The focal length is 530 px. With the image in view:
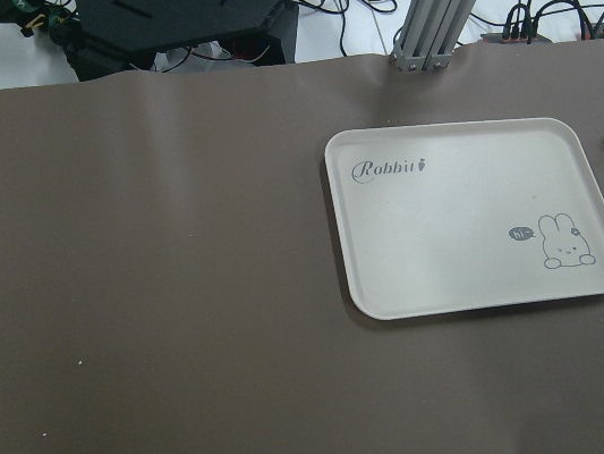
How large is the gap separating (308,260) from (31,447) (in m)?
0.298

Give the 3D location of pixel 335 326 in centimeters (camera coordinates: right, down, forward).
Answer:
(3.3, 9.7, 51.2)

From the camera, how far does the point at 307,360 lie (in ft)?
1.626

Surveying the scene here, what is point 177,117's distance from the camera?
23.67 inches

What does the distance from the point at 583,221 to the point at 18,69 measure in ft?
2.472

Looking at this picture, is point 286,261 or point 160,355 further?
point 286,261

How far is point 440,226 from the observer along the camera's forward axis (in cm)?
56.9

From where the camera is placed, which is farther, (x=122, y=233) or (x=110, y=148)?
(x=110, y=148)

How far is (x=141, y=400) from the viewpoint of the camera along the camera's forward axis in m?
0.468

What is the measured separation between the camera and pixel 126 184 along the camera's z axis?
559 mm

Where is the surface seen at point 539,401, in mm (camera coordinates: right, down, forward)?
(228, 167, 498)

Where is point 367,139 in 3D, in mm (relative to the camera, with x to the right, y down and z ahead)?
(75, -101, 608)

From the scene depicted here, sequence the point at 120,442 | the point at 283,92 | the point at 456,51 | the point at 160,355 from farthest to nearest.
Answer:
the point at 456,51, the point at 283,92, the point at 160,355, the point at 120,442

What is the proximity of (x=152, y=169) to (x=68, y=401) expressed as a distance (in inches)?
9.62

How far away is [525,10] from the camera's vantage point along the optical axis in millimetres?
801

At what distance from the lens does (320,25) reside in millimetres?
827

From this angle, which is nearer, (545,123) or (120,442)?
(120,442)

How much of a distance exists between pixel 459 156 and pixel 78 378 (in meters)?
0.461

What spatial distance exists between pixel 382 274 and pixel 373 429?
151mm

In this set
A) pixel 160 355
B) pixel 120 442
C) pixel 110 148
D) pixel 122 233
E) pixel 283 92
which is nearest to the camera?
pixel 120 442

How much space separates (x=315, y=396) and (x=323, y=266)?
0.130 metres

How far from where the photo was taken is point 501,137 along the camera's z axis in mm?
626

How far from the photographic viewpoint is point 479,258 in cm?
55.7
